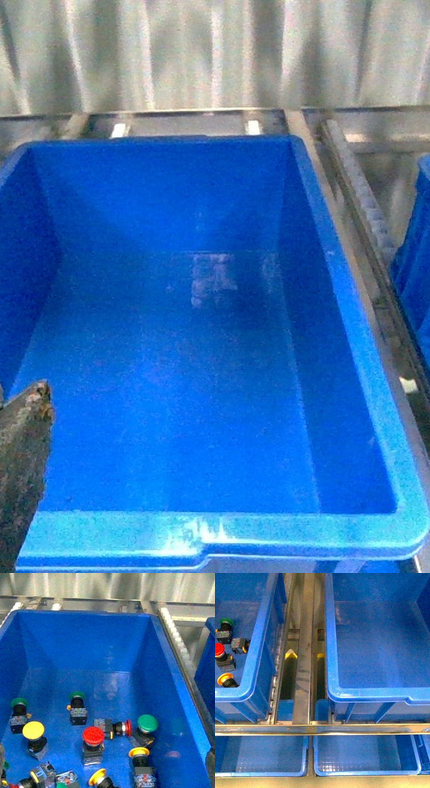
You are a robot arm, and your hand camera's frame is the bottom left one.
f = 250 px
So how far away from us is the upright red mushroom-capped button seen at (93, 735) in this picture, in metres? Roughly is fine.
0.43 m.
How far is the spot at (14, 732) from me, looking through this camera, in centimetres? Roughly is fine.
50 cm.
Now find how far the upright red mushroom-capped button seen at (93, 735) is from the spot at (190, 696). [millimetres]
173 mm.
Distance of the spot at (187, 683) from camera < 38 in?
Yes.
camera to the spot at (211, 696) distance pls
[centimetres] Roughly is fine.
59 cm.
